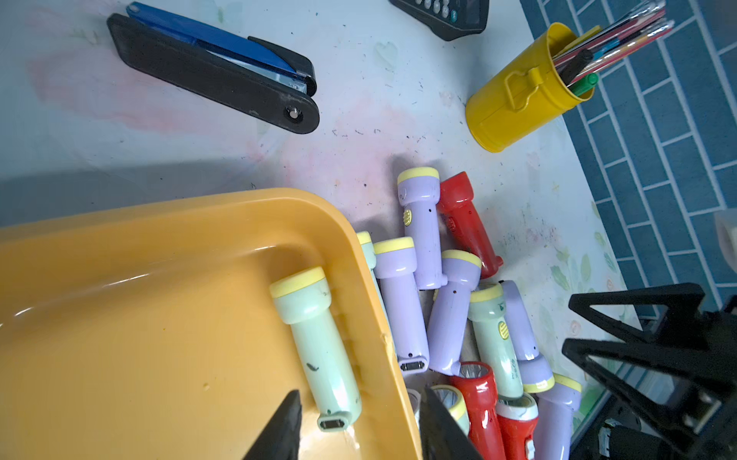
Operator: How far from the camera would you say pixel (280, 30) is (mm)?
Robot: That's 275 millimeters.
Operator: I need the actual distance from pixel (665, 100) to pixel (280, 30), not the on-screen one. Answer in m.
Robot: Somewhere around 0.622 meters.
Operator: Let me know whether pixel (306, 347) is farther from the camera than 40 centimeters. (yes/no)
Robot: No.
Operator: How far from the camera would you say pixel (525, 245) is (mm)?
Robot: It's roughly 396 millimeters from the lens.
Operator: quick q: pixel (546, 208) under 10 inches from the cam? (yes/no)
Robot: No.
